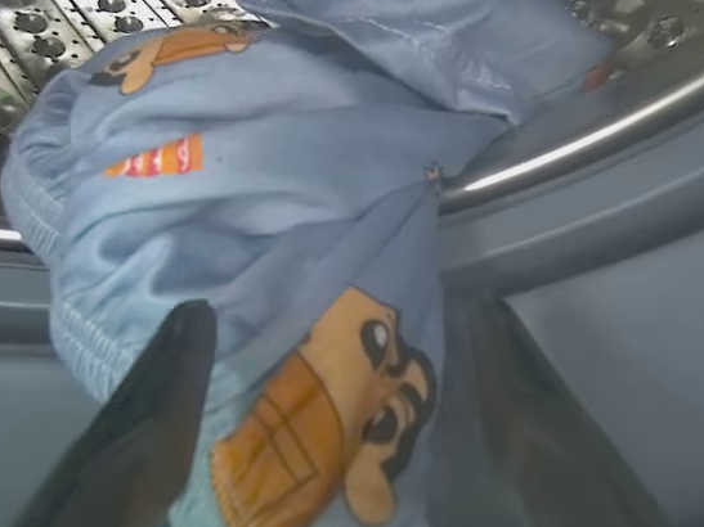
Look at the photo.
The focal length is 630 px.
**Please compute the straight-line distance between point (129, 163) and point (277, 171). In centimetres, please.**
3.1 centimeters

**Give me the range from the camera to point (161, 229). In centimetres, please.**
12.0 centimeters

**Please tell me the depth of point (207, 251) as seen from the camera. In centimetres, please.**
11.7 centimeters

